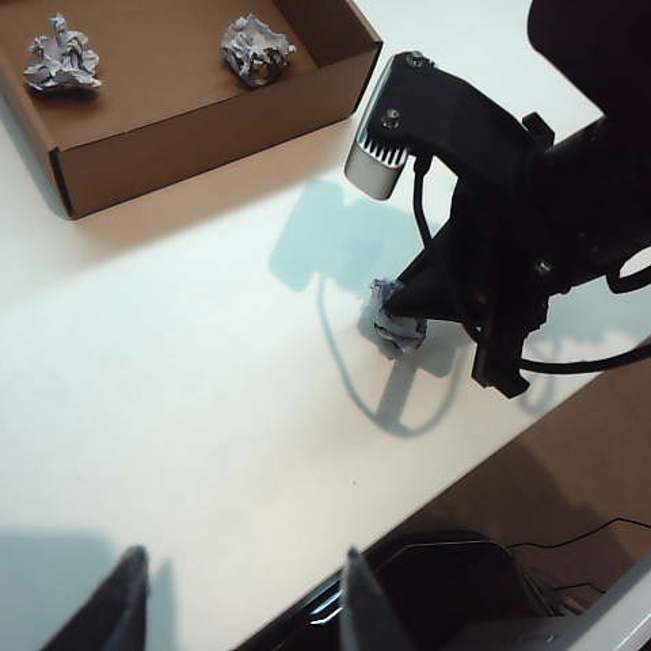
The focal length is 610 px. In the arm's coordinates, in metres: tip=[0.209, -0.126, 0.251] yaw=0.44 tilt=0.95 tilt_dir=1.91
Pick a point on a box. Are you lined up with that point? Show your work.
Box: at (175, 115)
Where the gripper would land if lowered straight down: (213, 603)
Gap right in the picture ≈ -0.041 m
Gap up in the picture ≈ 0.233 m
Picture right, in the arm's axes = (cos(yaw), sin(yaw)) = (cos(0.44), sin(0.44)) = (0.905, 0.426)
Picture up, in the arm's axes = (-sin(yaw), cos(yaw)) = (-0.426, 0.905)
Move = gap right × picture right + gap up × picture up = -0.041 × (0.905, 0.426) + 0.233 × (-0.426, 0.905) = (-0.136, 0.193) m
Target = tip + move = (0.209, -0.126) + (-0.136, 0.193) = (0.073, 0.067) m
Distance to move = √((-0.136)² + 0.193²) = 0.236 m
Lined up (within 0.02 m)? 0.236 ≥ 0.02, so no
